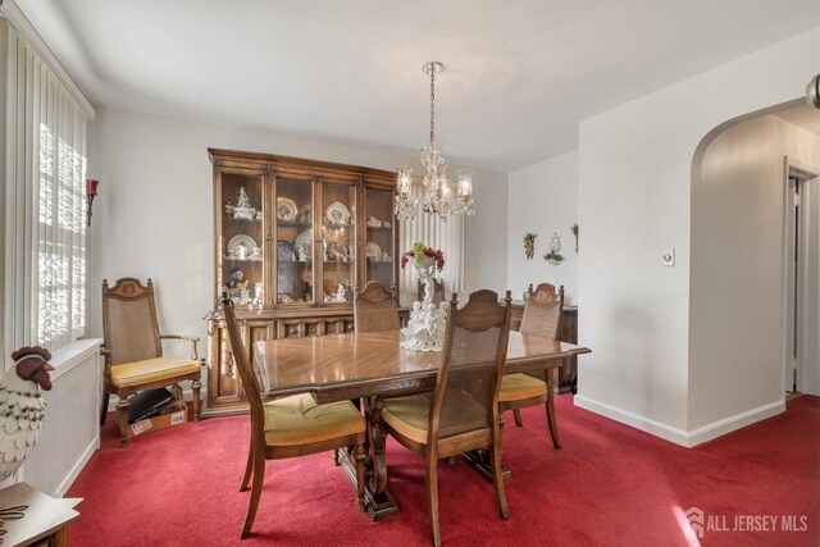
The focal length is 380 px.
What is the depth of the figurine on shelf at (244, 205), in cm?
344.9
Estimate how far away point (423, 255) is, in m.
2.367
